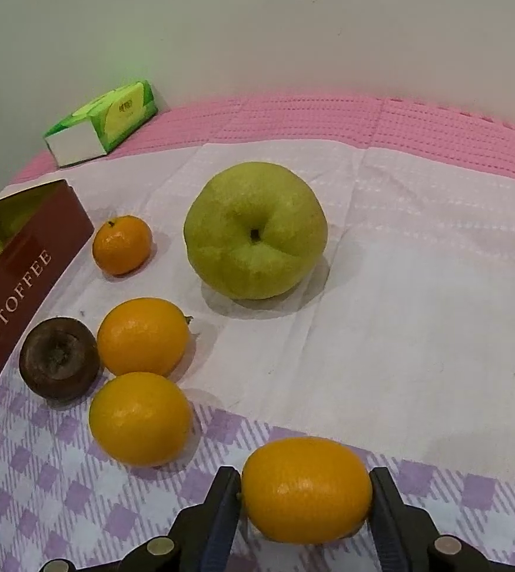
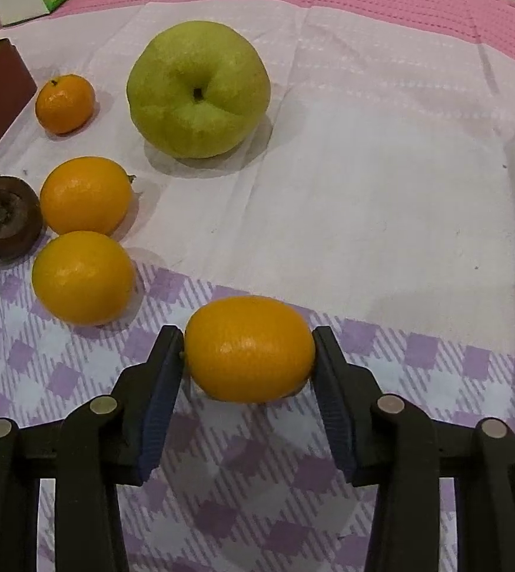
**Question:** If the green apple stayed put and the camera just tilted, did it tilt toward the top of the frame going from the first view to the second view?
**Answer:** no

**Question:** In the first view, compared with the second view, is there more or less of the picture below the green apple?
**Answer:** less

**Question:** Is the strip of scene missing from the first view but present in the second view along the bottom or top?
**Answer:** bottom

